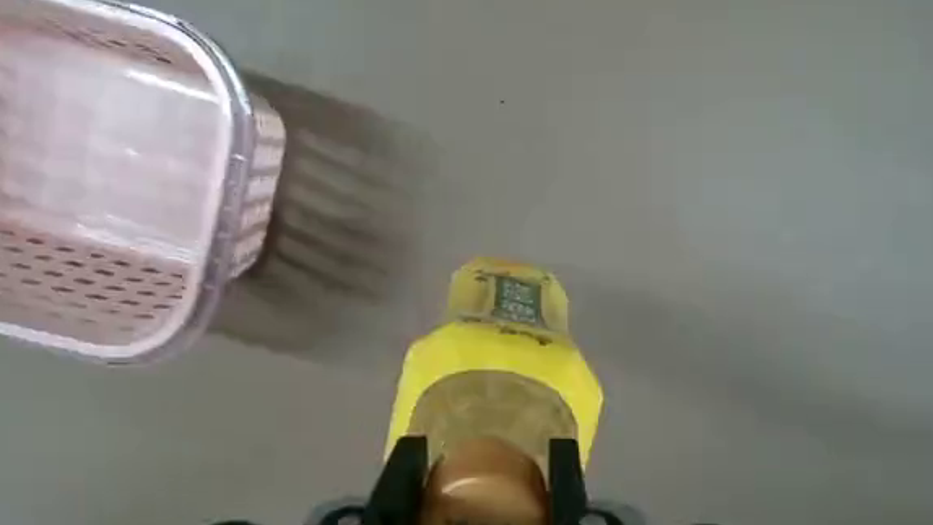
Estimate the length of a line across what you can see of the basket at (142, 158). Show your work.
Physical size: about 19.3 cm
Edges: (142, 8), (142, 360)
Apparent size = 360 - 8 = 352 px
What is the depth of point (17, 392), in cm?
52.9
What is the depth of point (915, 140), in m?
0.546
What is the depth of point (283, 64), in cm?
50.4
